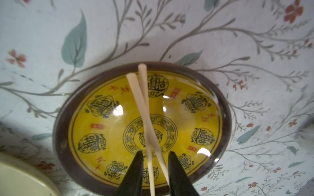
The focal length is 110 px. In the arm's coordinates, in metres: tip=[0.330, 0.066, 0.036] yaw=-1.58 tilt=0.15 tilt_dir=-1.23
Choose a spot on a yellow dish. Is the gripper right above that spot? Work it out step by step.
Yellow dish: pixel (57, 128)
Where the gripper would land: (154, 146)
Gap right in the picture ≈ -0.069 m
Gap up in the picture ≈ 0.034 m
Picture right, in the arm's axes = (cos(yaw), sin(yaw)) = (cos(-1.58), sin(-1.58)) = (-0.009, -1.000)
Picture up, in the arm's axes = (-sin(yaw), cos(yaw)) = (1.000, -0.009)
Move = gap right * picture right + gap up * picture up = -0.069 * (-0.009, -1.000) + 0.034 * (1.000, -0.009) = (0.035, 0.069) m
Goal = tip + move = (0.330, 0.066) + (0.035, 0.069) = (0.365, 0.135) m
Length of the move = sqrt(0.035^2 + 0.069^2) = 0.077 m
Lined up (within 0.02 m)? 0.077 >= 0.02, so no
